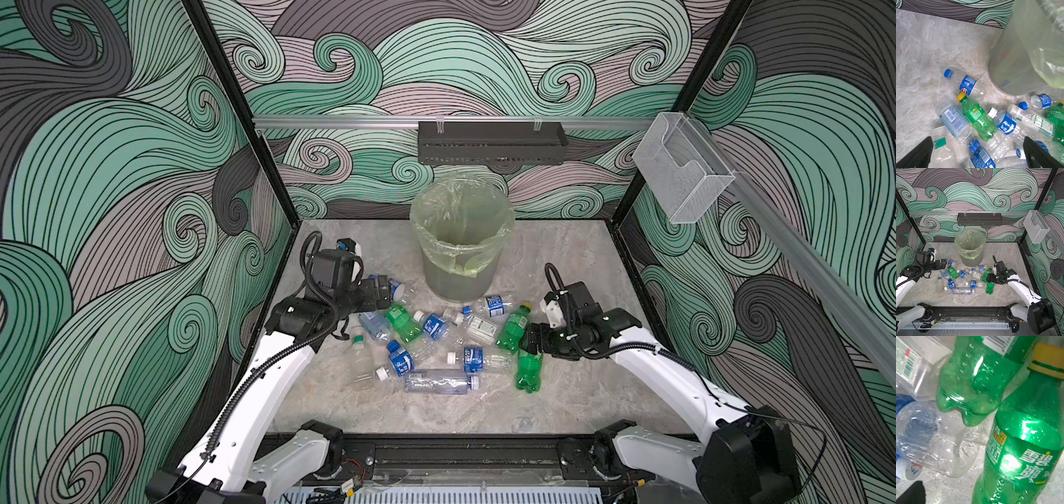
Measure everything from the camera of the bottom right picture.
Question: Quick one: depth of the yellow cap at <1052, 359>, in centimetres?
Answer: The yellow cap at <1052, 359> sits about 10.8 centimetres away.

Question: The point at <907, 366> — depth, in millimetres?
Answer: Roughly 144 millimetres.

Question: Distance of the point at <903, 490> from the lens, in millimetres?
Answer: Estimated at 312 millimetres.

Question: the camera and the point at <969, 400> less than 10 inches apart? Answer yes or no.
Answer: Yes.

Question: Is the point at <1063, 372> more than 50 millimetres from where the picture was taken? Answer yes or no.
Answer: Yes.

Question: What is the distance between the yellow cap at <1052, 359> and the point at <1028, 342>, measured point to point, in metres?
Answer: ~0.020 metres

